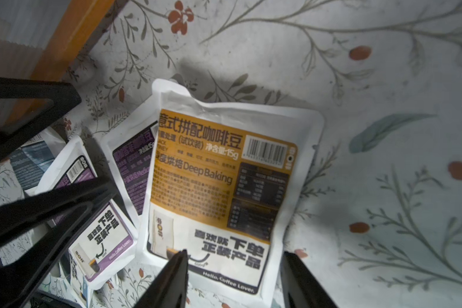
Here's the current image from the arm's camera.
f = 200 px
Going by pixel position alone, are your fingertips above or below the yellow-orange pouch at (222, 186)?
The fingertips appear below the yellow-orange pouch at (222, 186) in the camera image.

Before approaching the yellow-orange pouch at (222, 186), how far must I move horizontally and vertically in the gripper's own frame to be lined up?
It's 0.9 cm left and 2.4 cm up.

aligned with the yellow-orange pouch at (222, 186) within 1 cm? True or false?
false

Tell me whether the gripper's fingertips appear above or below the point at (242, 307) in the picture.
In the picture, the gripper's fingertips are above the point at (242, 307).

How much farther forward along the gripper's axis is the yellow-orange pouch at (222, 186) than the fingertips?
It's 2.6 cm.

